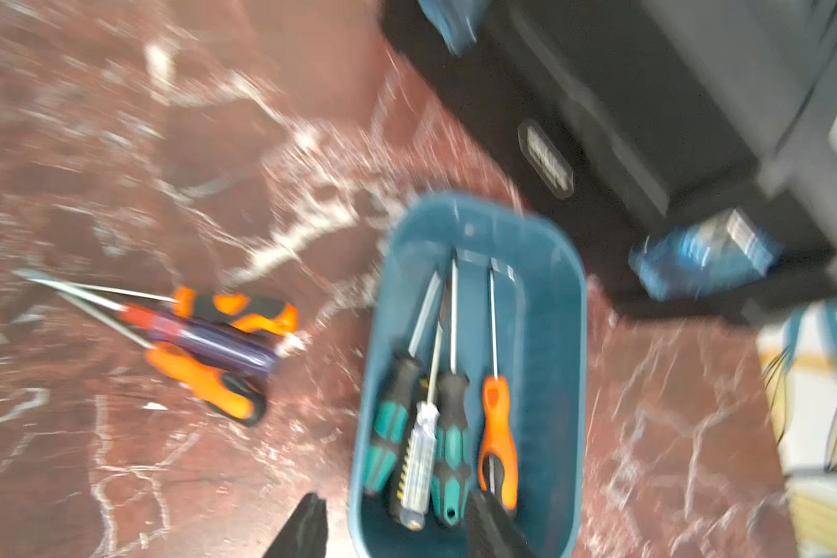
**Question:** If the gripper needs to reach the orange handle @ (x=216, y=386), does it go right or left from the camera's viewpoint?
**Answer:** left

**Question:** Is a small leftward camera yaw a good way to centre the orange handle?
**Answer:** yes

